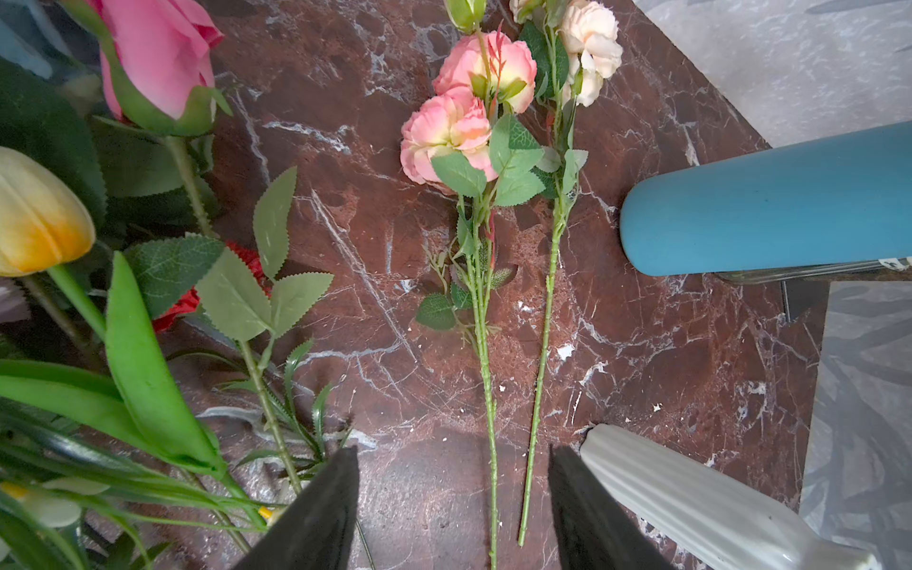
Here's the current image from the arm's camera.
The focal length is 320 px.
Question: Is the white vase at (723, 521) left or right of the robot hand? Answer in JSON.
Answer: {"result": "right"}

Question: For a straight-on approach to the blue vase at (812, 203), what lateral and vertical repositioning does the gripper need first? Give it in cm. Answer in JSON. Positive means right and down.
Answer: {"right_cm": 24.1, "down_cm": -3.7}

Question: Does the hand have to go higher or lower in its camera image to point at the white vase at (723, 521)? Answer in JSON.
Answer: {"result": "down"}

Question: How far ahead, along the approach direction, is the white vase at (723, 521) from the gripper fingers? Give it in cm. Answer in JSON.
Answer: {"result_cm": 6.1}

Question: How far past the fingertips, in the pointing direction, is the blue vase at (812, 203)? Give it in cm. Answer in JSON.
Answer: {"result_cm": 15.1}

